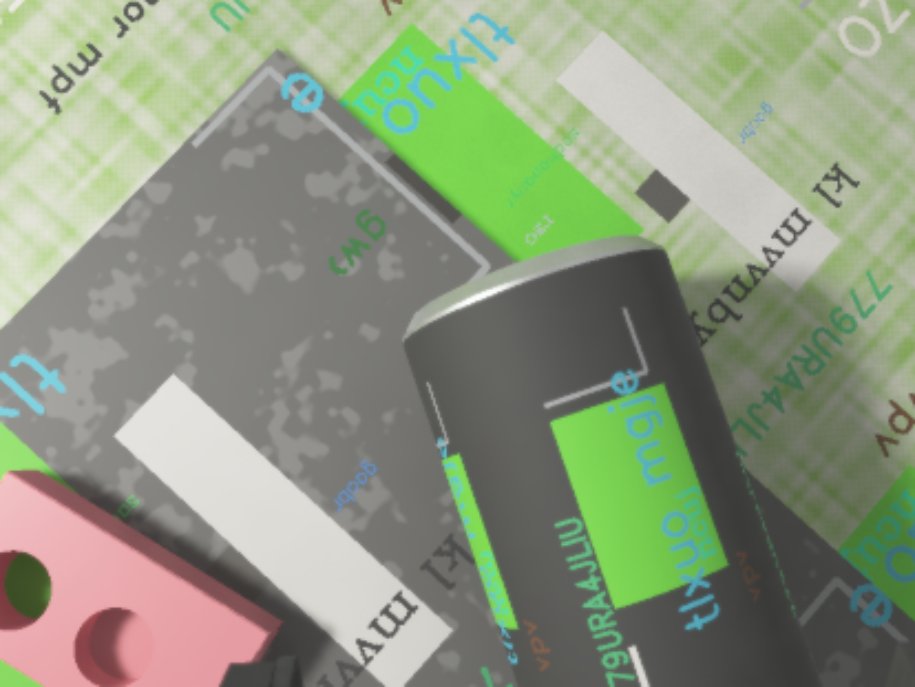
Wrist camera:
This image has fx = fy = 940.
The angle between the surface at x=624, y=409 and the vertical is 80°.
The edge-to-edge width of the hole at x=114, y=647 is 19 millimeters.
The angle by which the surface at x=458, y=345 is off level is 40°.
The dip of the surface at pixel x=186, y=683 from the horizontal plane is 0°.
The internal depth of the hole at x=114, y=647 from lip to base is 9 millimeters.
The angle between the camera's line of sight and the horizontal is 83°.
